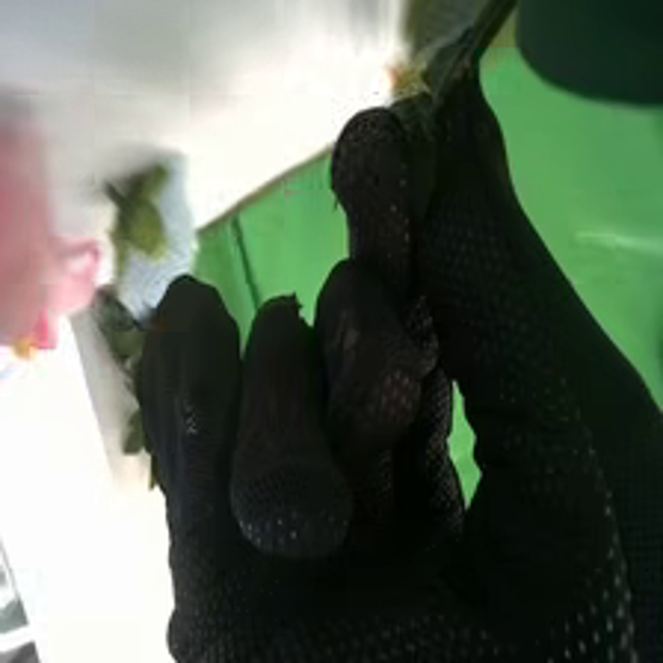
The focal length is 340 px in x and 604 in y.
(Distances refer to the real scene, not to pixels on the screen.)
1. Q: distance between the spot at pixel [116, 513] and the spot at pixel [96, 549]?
0.19 m
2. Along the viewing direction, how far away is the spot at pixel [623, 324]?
1.04 m
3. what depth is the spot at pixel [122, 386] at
2.68 m
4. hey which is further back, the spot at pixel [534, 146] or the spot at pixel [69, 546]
the spot at pixel [69, 546]
